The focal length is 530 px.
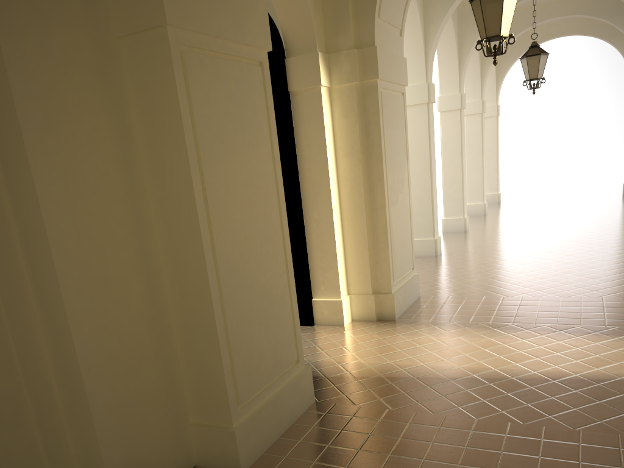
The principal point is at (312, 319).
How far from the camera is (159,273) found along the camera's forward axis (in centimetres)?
439

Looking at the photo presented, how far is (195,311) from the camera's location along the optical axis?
14.5 feet

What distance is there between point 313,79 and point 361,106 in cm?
80

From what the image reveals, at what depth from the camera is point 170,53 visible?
3.80 m

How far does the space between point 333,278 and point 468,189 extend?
1328 cm

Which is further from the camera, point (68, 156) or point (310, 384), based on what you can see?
point (310, 384)

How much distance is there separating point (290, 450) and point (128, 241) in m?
2.36

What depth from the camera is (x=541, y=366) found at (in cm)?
619

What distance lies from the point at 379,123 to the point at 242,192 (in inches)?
154

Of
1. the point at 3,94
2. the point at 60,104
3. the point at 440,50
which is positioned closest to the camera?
the point at 3,94

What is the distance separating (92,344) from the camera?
3812 mm

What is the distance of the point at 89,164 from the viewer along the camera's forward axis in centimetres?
374

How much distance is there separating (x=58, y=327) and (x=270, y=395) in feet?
6.93

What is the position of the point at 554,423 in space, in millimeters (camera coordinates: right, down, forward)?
(2236, 966, 4927)

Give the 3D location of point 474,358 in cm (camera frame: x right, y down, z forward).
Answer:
(202, 49, 664)

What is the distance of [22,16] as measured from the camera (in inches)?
129

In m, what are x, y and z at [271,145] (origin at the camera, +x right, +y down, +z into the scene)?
(-0.39, -1.66, 5.09)

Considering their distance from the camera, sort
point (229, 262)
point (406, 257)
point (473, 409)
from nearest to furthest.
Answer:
point (229, 262) → point (473, 409) → point (406, 257)

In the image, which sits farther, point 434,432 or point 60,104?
point 434,432

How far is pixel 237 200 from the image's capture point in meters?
4.58

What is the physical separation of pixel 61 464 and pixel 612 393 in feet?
16.7

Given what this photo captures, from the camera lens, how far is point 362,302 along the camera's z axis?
338 inches

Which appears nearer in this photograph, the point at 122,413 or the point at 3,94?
the point at 3,94
